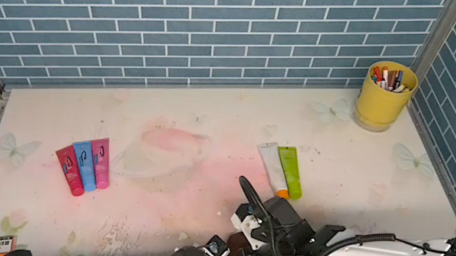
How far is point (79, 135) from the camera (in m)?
1.126
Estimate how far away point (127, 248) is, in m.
0.931
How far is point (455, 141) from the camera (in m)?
1.075
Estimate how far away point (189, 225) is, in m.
0.968
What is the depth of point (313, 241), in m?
0.684
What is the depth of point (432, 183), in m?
1.047
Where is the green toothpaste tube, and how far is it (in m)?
(289, 156), 1.078 m
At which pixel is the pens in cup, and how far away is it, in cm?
(391, 79), 109.4 cm
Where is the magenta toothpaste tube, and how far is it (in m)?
(100, 148), 1.081 m
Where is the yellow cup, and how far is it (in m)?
(388, 85), 1.095 m
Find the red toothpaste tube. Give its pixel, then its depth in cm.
(67, 158), 106.1 cm
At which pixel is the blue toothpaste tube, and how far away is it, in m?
(83, 149), 1.080 m
